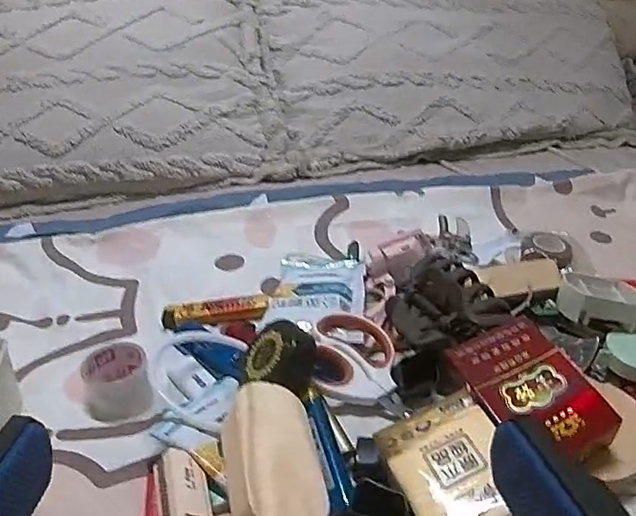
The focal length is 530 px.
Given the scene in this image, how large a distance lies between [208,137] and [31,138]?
9.23 inches

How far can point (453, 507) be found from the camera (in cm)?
19.8

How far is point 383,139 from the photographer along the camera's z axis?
0.723 m

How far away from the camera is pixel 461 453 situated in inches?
8.56

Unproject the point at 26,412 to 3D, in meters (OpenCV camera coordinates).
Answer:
(-0.190, 0.102, 0.299)

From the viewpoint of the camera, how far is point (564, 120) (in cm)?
77.6

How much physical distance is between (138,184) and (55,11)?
0.304m

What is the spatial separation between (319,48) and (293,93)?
0.271ft

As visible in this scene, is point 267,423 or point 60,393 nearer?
point 267,423

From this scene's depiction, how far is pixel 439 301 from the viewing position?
1.000ft

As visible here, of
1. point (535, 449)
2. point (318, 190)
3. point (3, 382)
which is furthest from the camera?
point (318, 190)

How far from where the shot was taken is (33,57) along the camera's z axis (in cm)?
61.0

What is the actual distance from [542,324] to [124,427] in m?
0.276

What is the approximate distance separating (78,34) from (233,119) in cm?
25.7

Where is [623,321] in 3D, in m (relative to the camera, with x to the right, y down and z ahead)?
(0.208, 0.041, 0.313)

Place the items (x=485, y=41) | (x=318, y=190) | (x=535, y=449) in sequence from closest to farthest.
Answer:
(x=535, y=449) → (x=318, y=190) → (x=485, y=41)

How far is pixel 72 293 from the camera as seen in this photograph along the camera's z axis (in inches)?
16.35

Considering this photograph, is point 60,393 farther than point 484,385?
Yes

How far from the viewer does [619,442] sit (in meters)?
0.231

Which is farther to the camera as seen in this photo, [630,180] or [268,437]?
[630,180]

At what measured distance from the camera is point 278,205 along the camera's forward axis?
0.491 meters

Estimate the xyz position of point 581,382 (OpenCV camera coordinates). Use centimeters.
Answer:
(13.4, 6.1, 23.8)
